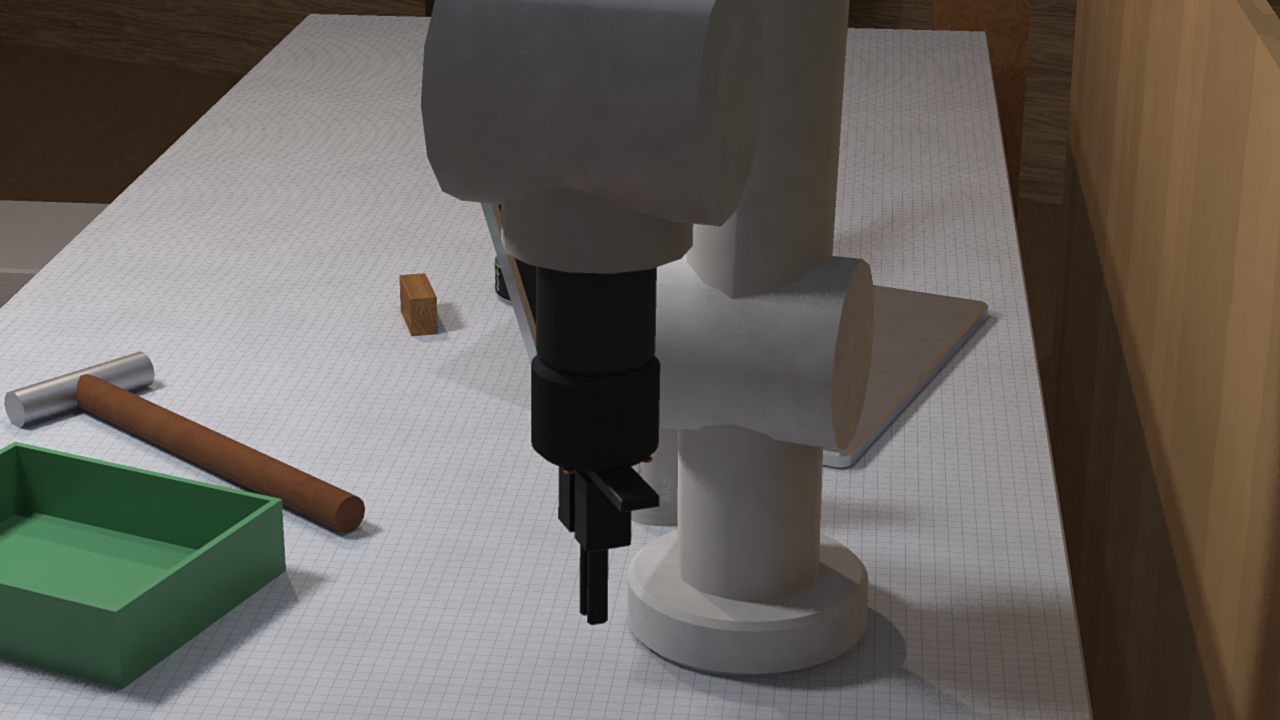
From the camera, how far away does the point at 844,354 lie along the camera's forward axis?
1271 millimetres

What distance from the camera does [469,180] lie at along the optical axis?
0.970 metres

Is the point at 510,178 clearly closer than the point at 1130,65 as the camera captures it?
Yes

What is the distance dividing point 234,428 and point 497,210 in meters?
0.244

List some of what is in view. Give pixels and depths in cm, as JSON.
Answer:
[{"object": "block", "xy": [418, 304], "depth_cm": 181.2}, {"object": "hammer", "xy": [180, 436], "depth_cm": 158.4}]

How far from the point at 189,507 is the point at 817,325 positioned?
441 mm

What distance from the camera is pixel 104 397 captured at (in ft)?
5.394

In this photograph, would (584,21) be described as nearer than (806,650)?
Yes

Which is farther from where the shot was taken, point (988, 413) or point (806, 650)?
point (988, 413)

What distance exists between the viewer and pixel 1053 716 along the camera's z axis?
127.4 centimetres

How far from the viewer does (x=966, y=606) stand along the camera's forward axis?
139.6 cm

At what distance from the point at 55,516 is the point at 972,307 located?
2.453 feet

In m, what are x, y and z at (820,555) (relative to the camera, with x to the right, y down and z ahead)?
(0.108, 0.117, 1.381)

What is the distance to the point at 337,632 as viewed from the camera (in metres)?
1.363

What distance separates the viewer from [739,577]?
4.336 feet

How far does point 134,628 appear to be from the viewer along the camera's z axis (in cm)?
130.0

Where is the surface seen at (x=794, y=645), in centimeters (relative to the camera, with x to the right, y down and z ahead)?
(8.7, 16.1, 130.8)

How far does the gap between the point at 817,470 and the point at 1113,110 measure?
43.37 inches
